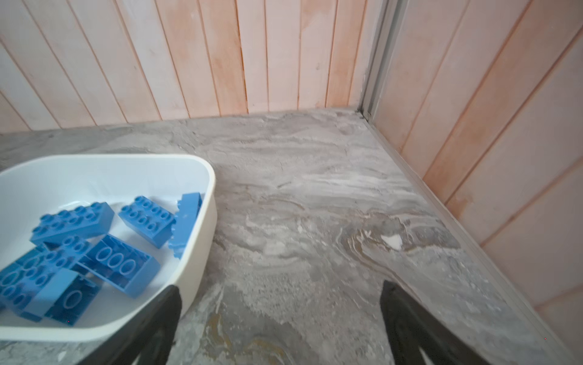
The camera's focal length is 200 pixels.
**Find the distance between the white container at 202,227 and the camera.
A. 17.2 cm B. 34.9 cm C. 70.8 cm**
A

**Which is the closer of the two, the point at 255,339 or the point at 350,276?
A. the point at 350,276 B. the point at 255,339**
B

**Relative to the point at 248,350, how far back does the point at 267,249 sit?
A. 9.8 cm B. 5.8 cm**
B

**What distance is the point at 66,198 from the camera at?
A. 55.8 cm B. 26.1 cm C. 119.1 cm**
B

